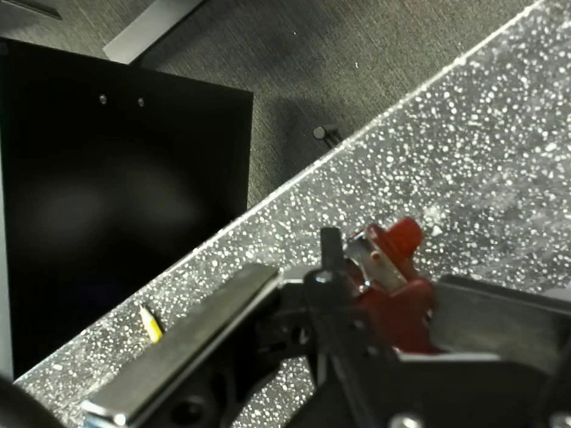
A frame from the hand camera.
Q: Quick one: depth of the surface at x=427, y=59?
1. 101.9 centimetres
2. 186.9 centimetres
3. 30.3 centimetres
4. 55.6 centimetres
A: 1
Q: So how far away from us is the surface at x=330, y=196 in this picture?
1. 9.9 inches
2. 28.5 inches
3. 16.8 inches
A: 1
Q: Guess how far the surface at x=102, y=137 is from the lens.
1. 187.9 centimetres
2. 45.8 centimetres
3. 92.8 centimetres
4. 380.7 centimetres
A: 2
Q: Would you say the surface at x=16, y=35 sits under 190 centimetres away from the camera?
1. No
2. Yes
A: 2
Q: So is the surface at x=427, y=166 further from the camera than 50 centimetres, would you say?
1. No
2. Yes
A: 1
